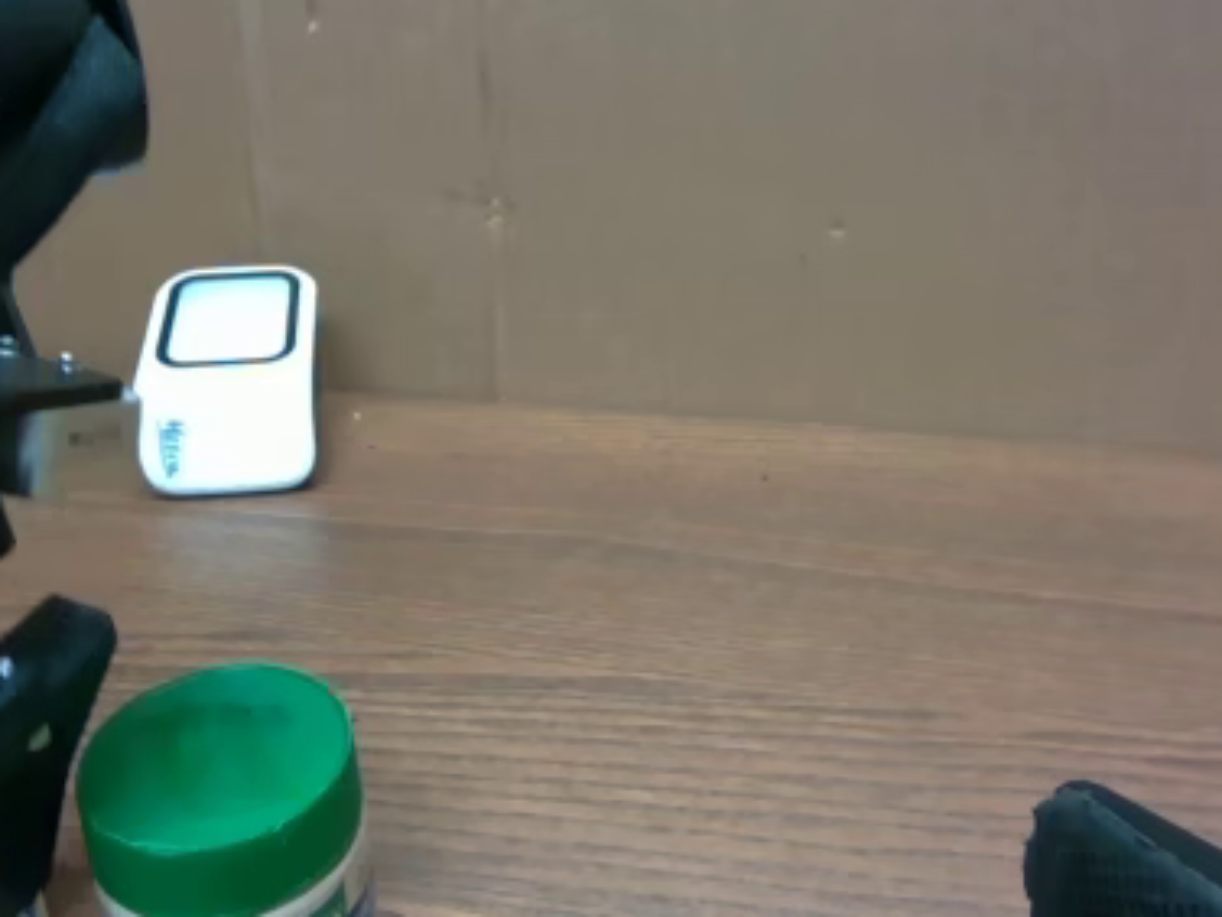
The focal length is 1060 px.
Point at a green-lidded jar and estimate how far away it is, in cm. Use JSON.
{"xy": [222, 775], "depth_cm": 24.7}
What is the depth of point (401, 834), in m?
0.339
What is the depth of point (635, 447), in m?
0.597
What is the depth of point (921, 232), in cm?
56.2
